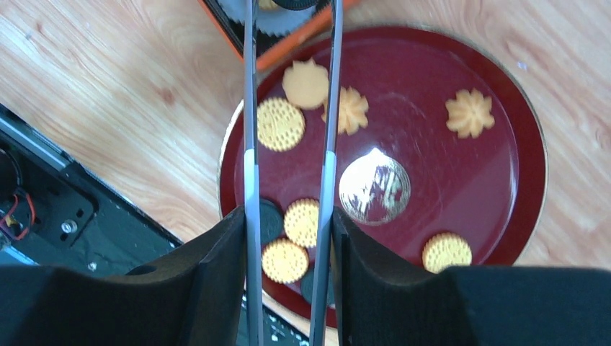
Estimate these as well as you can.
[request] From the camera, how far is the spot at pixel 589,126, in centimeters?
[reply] Depth: 28.9 cm.
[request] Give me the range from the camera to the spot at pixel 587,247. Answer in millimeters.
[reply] Roughly 318 mm.
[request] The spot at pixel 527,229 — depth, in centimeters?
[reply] Roughly 29.3 cm from the viewpoint.
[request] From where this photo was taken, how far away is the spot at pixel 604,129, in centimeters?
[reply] 28.9 cm from the camera.
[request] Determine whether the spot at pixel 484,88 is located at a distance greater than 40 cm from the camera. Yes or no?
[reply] No.
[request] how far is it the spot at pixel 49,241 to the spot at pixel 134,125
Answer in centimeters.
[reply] Roughly 16.3 cm in a straight line.
